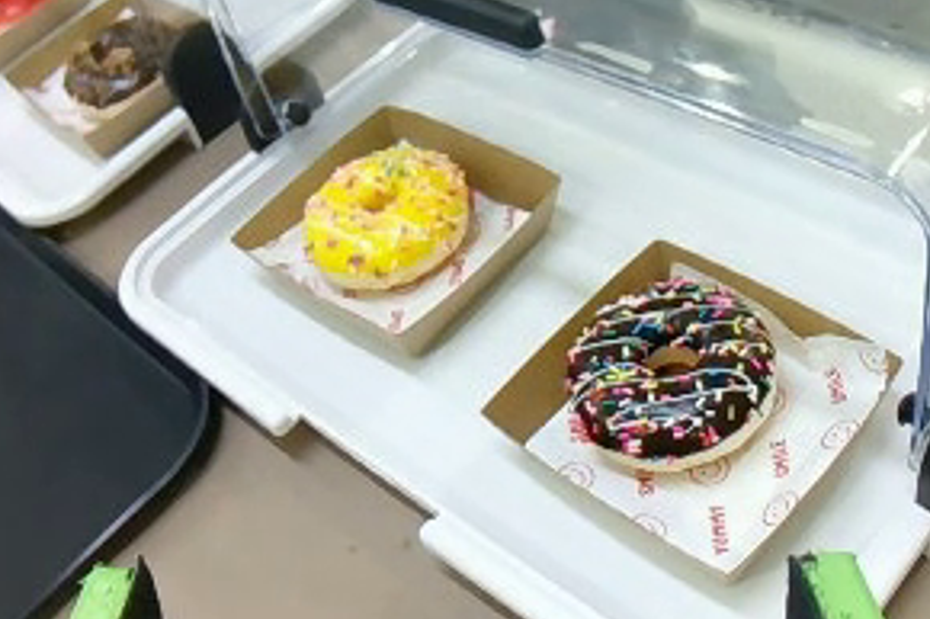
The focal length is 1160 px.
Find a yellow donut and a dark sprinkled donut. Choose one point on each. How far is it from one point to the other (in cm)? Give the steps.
Yellow donut: pixel (386, 219), depth ≈ 60.5 cm
Dark sprinkled donut: pixel (668, 370), depth ≈ 50.8 cm
Offset in the image plane ≈ 15.3 cm
Depth offset = 60.5 − 50.8 = 9.7 cm
Total distance = √(offset in the image plane² + depth offset²) = √(15.3² + 9.7²) = 18.1 cm
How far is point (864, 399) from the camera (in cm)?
49.2
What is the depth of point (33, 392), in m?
0.625
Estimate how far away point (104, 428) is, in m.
0.595
